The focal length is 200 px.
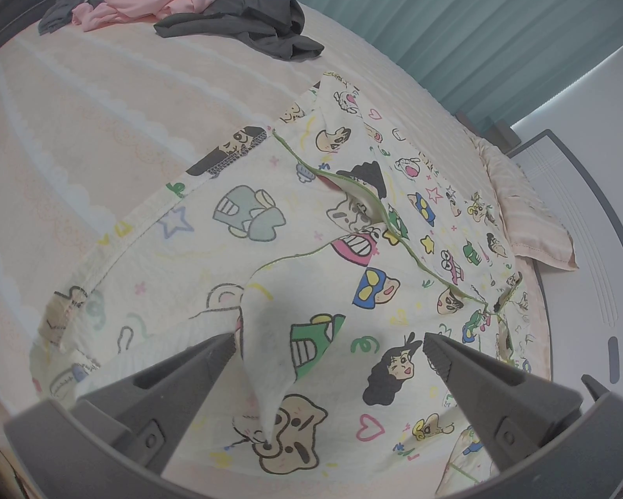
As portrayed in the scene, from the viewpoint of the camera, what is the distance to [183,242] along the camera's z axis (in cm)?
11.0

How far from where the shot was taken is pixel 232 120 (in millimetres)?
156

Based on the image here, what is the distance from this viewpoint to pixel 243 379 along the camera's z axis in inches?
3.81

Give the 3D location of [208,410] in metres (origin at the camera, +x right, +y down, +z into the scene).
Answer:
(-0.054, 0.082, 0.082)

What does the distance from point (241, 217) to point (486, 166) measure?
94.1 centimetres

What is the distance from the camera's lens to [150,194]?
0.11 meters

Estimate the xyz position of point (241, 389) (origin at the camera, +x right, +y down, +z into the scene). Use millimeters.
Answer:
(-39, 75, 94)

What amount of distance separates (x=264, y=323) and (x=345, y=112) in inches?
9.21

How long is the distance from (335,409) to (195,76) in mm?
319

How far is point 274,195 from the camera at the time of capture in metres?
0.15

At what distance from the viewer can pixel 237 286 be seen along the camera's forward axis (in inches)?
4.53

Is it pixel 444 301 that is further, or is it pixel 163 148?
pixel 444 301

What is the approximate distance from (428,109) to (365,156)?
637 mm

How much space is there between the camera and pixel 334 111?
0.21m

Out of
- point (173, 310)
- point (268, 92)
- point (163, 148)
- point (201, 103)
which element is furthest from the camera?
point (268, 92)

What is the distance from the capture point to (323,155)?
17.1 centimetres

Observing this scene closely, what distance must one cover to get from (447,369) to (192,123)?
23.0 centimetres

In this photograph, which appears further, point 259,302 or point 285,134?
point 285,134

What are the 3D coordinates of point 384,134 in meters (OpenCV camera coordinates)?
(0.104, -0.168, 0.257)

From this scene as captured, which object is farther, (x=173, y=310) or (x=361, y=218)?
(x=361, y=218)

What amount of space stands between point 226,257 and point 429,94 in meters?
1.20

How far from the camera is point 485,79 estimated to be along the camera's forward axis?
76.9cm

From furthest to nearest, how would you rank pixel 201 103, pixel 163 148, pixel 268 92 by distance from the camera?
pixel 268 92, pixel 201 103, pixel 163 148
